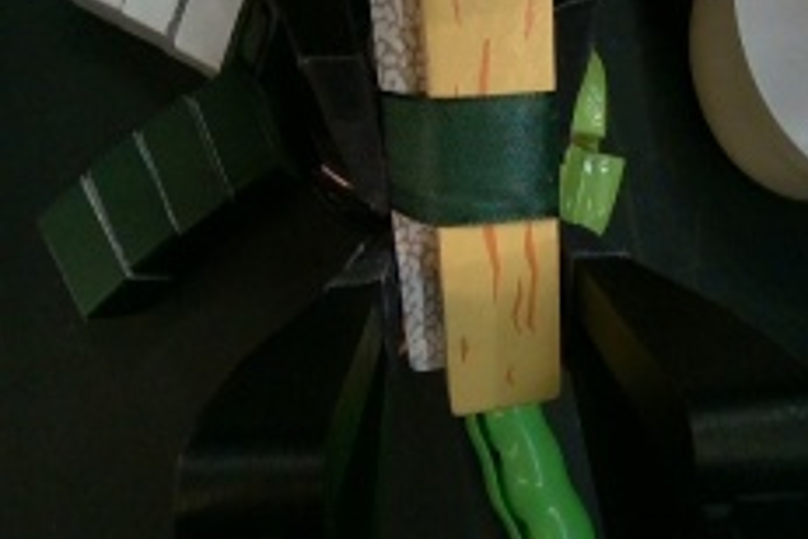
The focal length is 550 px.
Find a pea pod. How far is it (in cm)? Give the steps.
Position in the image: (547, 526)
Edges: (500, 515), (571, 485)
Size in the image = √((571 - 500)² + (515 - 485)²) = 77 px
Physical size ≈ 2.9 cm
Depth = focal length × physical size / size in the image = 550 × 2.9 / 77 = 20.7 cm
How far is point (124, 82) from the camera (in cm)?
24.4
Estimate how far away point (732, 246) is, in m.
0.241
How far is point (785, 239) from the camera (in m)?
0.243
